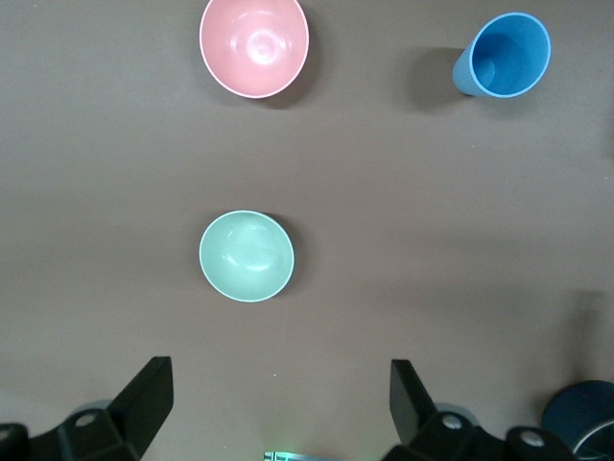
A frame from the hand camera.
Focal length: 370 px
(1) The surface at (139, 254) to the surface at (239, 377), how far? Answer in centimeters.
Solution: Estimated: 26.6 centimeters.
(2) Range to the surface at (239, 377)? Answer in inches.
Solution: 25.0 inches from the camera.
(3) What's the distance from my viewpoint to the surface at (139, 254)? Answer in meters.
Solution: Looks like 0.588 meters.
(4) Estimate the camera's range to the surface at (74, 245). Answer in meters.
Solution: 0.592 meters from the camera.
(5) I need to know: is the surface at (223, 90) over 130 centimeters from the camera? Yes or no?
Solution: no
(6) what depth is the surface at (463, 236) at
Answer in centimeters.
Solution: Maybe 54.6 centimeters.
